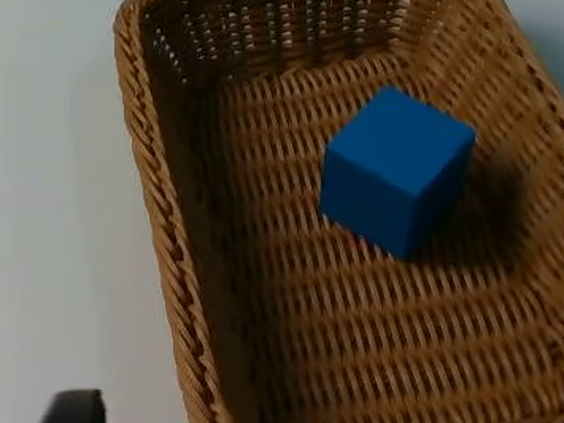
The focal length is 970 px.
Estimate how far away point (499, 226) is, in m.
0.474
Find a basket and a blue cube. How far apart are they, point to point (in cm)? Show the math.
Basket: pixel (151, 161), depth ≈ 45.2 cm
Blue cube: pixel (399, 170), depth ≈ 43.5 cm
Difference across the image ≈ 11.0 cm
Depth difference = 45.2 - 43.5 = 1.7 cm
Distance = sqrt(difference across the image^2 + depth difference^2) = sqrt(11.0^2 + 1.7^2) = 11.1 cm
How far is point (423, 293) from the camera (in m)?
0.455
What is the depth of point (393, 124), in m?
0.453
